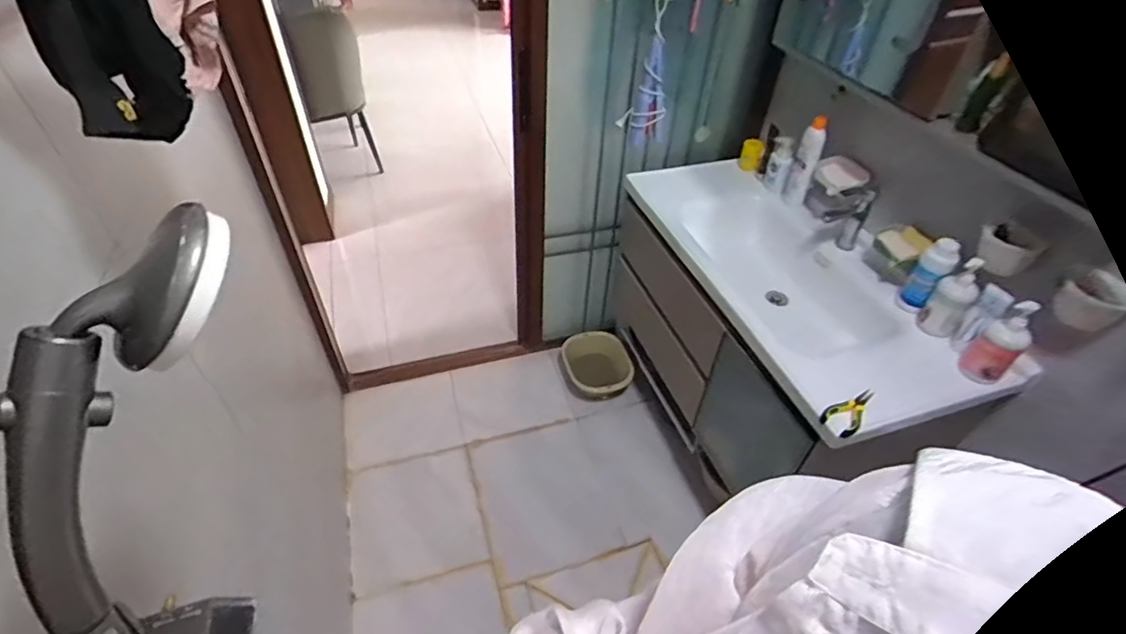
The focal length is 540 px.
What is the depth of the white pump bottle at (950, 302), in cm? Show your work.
Opposite edges: (980, 258), (927, 334)
Real size ≈ 19.7 cm
Size in the image = sqrt((980 - 927)^2 + (334 - 258)^2) = 93 px
Depth = focal length * real size / size in the image = 540 * 19.7 / 93 = 114.4 cm
